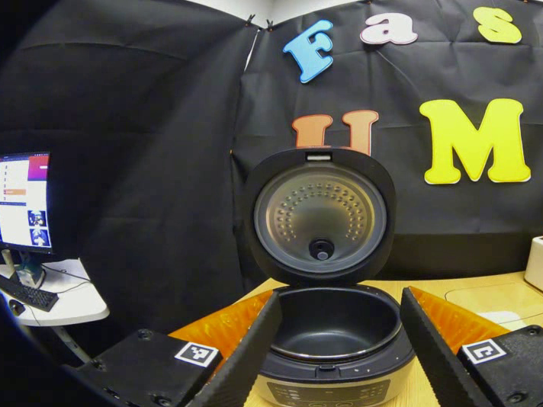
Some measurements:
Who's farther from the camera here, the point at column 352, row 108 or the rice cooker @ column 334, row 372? point at column 352, row 108
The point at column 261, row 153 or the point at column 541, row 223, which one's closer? point at column 541, row 223
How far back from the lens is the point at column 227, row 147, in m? 0.951
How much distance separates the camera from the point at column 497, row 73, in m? 0.368
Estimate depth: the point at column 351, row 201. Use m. 0.309
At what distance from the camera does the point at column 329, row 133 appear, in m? 0.764
